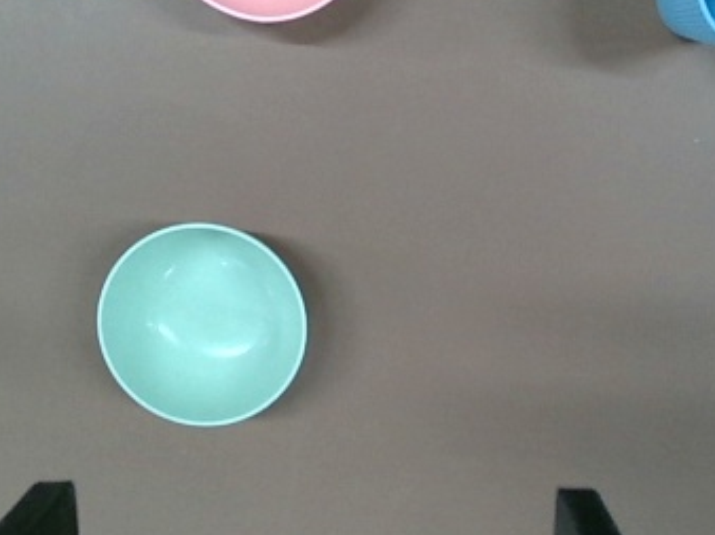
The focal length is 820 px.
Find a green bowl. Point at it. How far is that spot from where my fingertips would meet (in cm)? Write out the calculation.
Where the fingertips would meet: pixel (323, 506), depth ≈ 16.4 cm
Green bowl: pixel (199, 305), depth ≈ 57.4 cm
Forward = object depth - fingertip depth = 57.4 - 16.4 = 41.0 cm
Right of the fingertips ≈ -11.4 cm
Down from the fingertips ≈ 0.8 cm
Distance = √(forward² + right² + down²) = √(41.0² + (-11.4)² + 0.8²) = 42.6 cm
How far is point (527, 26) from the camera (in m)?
0.548
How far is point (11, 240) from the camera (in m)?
0.571
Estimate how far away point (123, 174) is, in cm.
56.5
